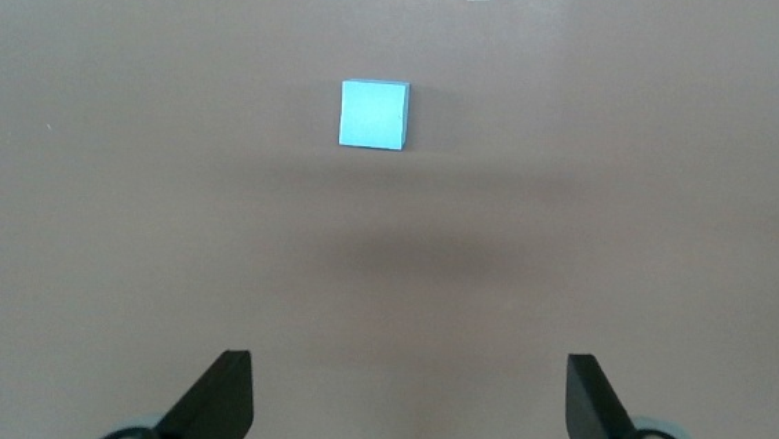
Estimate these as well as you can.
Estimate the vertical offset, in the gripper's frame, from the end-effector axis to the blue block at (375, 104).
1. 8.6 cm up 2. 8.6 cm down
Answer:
1. 8.6 cm up
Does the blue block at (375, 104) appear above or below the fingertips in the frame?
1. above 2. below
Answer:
1. above
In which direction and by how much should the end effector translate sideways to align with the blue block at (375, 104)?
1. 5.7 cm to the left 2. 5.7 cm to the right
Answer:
1. 5.7 cm to the left
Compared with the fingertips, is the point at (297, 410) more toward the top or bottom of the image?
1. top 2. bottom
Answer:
2. bottom
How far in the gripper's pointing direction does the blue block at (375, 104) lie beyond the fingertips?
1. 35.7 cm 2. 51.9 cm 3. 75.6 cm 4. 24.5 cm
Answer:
1. 35.7 cm
